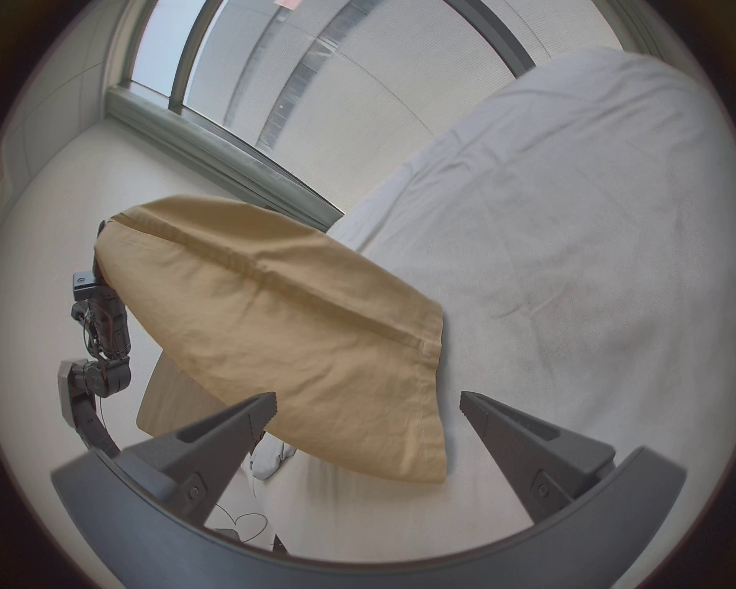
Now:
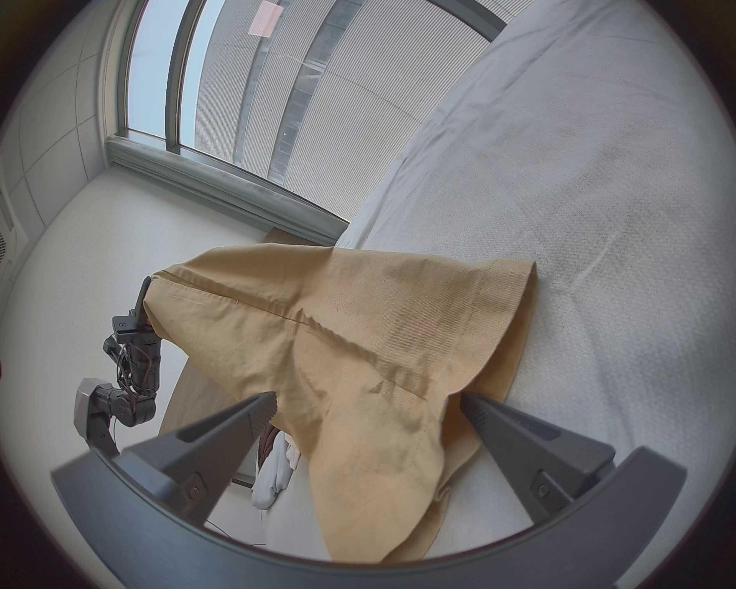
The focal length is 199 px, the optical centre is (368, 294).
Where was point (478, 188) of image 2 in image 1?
[487, 236]
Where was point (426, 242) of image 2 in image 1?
[441, 262]
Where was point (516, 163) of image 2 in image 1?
[515, 229]
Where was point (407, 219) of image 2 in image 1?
[422, 236]
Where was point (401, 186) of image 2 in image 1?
[412, 200]
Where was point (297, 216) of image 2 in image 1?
[293, 198]
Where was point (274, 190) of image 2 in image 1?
[273, 168]
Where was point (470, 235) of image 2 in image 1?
[477, 269]
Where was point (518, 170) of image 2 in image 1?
[516, 235]
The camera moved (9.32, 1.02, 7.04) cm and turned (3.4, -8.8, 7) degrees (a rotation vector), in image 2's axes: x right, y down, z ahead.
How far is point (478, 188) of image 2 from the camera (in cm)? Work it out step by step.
In image 1: (487, 236)
Lens distortion: too large to triangulate
Estimated depth ≈ 16.4 cm
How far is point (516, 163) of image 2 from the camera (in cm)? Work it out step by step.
In image 1: (515, 229)
Lens distortion: too large to triangulate
Estimated depth ≈ 12.5 cm
